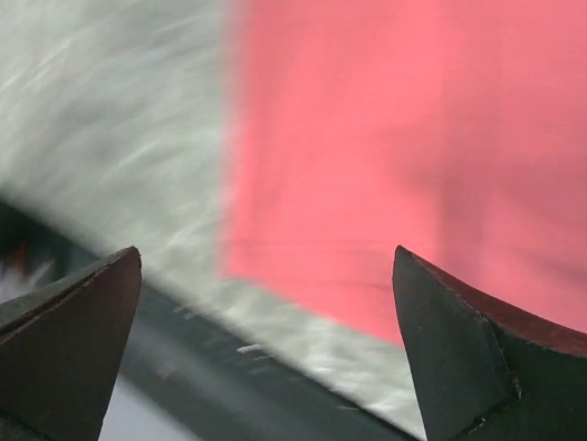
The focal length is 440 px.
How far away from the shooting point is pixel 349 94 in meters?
0.229

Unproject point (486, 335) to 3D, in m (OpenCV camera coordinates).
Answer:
(0.036, 0.021, 0.083)

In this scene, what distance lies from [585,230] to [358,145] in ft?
0.361

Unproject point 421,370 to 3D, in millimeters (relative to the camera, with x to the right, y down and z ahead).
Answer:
(34, 40, 120)

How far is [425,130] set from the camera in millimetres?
215

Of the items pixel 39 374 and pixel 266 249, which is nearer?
pixel 39 374

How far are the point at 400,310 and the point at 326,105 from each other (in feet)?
0.435

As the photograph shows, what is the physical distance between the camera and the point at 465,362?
9.2 centimetres

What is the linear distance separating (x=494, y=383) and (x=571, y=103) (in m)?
0.152

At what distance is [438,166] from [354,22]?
0.083m

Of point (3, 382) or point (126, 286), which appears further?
point (126, 286)

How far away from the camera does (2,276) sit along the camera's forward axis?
465mm

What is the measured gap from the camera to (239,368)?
322mm

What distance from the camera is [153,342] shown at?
365mm

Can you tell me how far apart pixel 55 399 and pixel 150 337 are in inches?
11.29

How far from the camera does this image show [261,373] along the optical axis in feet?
1.024

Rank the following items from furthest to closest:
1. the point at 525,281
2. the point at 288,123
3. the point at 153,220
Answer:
the point at 153,220 > the point at 288,123 > the point at 525,281

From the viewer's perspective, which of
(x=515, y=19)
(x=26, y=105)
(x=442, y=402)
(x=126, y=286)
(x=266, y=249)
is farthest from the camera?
(x=26, y=105)

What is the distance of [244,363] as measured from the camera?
31.8 cm

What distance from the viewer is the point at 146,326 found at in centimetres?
36.5

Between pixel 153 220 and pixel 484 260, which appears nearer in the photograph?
pixel 484 260

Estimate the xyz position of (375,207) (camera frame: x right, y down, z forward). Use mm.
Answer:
(44, -7, 238)

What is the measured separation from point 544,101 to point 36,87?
38.1 cm
